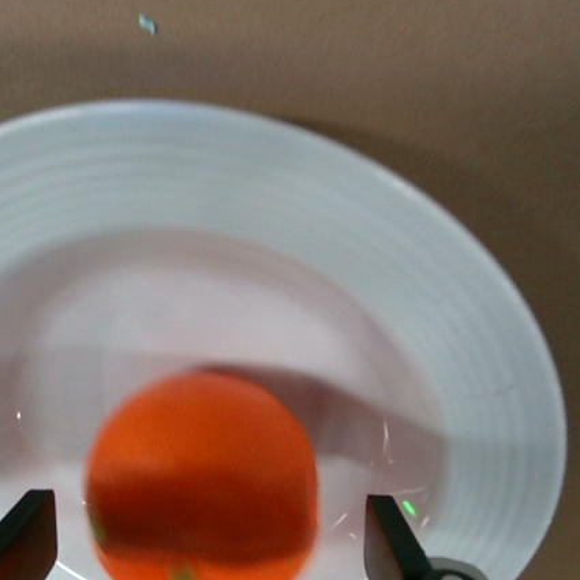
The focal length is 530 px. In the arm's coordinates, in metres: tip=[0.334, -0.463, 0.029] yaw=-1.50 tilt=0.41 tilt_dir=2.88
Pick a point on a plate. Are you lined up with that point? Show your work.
Plate: pixel (83, 253)
Going straight down, the gripper lands at: (211, 523)
Error right in the picture ≈ -0.033 m
Error up in the picture ≈ 0.083 m
Picture right, in the arm's axes = (cos(yaw), sin(yaw)) = (cos(-1.50), sin(-1.50)) = (0.071, -0.997)
Picture up, in the arm's axes = (-sin(yaw), cos(yaw)) = (0.997, 0.071)
Move = error right * picture right + error up * picture up = -0.033 * (0.071, -0.997) + 0.083 * (0.997, 0.071) = (0.080, 0.039) m
New position = tip + move = (0.334, -0.463) + (0.080, 0.039) = (0.414, -0.424) m
Length of the move = sqrt(0.080^2 + 0.039^2) = 0.089 m
Lined up (within 0.02 m)? 0.089 >= 0.02, so no
